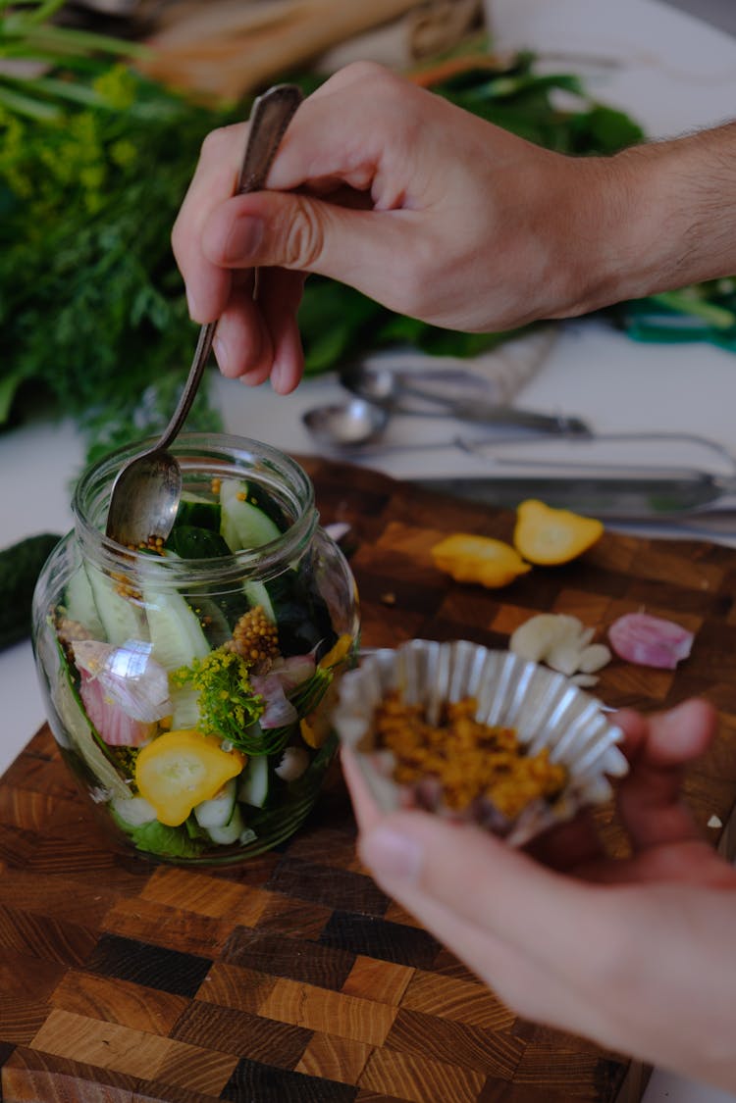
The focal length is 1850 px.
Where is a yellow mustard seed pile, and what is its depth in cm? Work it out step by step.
Pixel: (464, 756)
Edges: (374, 721), (559, 791)
Size in pixels = √((559 − 374)² + (791 − 721)²) = 198 px
True size ≈ 5.2 cm
Distance = focal length × true size ÷ size in pixels = 1850 × 5.2 ÷ 198 = 48.6 cm
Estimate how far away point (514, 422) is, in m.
0.821
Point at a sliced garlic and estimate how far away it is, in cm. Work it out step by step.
Pixel: (560, 645)
Edges: (515, 628), (607, 662)
Size in pixels = √((607 − 515)² + (662 − 628)²) = 98 px
True size ≈ 3.5 cm
Distance = focal length × true size ÷ size in pixels = 1850 × 3.5 ÷ 98 = 66.1 cm
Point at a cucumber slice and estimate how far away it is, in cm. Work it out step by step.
Pixel: (85, 735)
Edges: (56, 674), (126, 802)
Size in pixels = √((126 − 56)² + (802 − 674)²) = 146 px
True size ≈ 4.5 cm
Distance = focal length × true size ÷ size in pixels = 1850 × 4.5 ÷ 146 = 57.0 cm
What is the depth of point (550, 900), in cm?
44.6
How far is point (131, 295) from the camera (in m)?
0.833
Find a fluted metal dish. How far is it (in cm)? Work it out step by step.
Pixel: (496, 704)
Edges: (343, 681), (626, 761)
Size in pixels = √((626 − 343)² + (761 − 681)²) = 294 px
True size ≈ 8.0 cm
Distance = focal length × true size ÷ size in pixels = 1850 × 8.0 ÷ 294 = 50.3 cm
